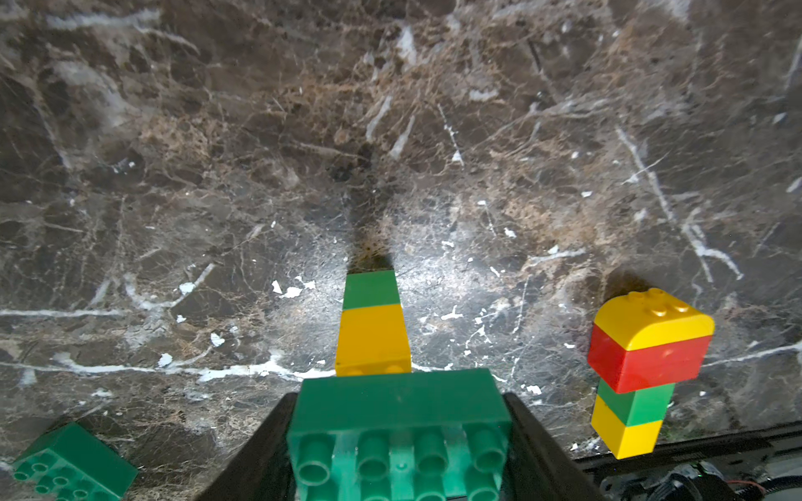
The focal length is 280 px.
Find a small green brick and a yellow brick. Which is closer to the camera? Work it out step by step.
Small green brick: at (639, 408), depth ≈ 21.6 cm
Yellow brick: at (374, 343), depth ≈ 12.2 cm
Compare the depths: 12.2 < 21.6
Closer: yellow brick
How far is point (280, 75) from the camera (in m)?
0.140
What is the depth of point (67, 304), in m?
0.170
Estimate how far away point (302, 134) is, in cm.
15.0
